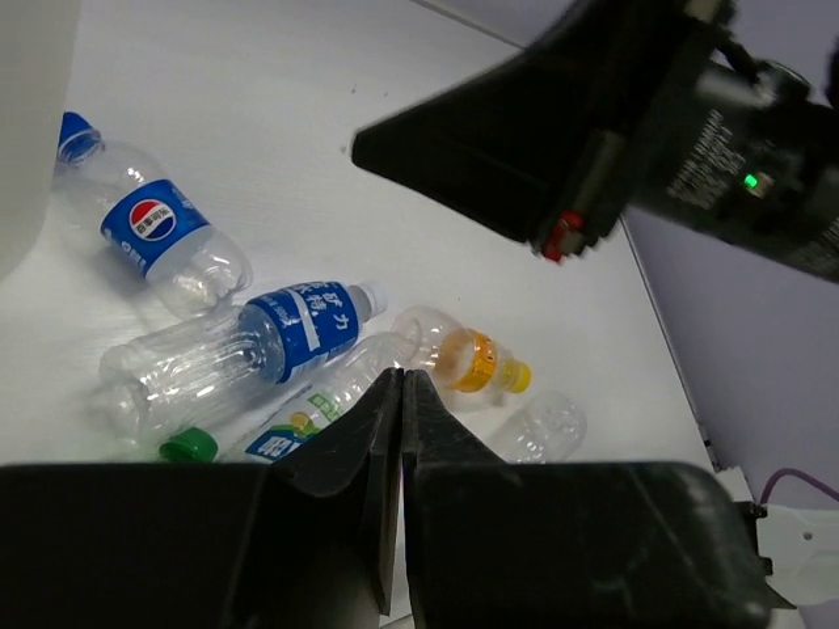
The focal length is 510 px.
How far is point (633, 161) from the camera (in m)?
0.17
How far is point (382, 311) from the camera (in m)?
0.42
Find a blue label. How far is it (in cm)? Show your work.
Position in the image: (155, 215)
Edges: (119, 250), (184, 196)
Span in the image = √((184 − 119)² + (250 − 196)²) = 85 px
Real span ≈ 5.3 cm
Distance = focal length × real span ÷ span in the image = 510 × 5.3 ÷ 85 = 31.8 cm
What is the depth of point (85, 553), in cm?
3.0
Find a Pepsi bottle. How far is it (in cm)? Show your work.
Position in the image: (118, 189)
Edges: (112, 243), (173, 183)
Span in the image = √((173 − 112)² + (243 − 183)²) = 86 px
Real span ≈ 5.4 cm
Distance = focal length × real span ÷ span in the image = 510 × 5.4 ÷ 86 = 32.0 cm
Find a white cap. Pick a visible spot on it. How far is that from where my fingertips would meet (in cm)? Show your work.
Where the fingertips would meet: at (403, 377), depth ≈ 14.9 cm
White cap: at (374, 288), depth ≈ 41.9 cm
Ahead = object depth − fingertip depth = 41.9 − 14.9 = 27.0 cm
Right of the fingertips ≈ -3.4 cm
Down from the fingertips ≈ -4.3 cm
Distance = √(ahead² + right² + down²) = √(27.0² + (-3.4)² + (-4.3)²) = 27.6 cm
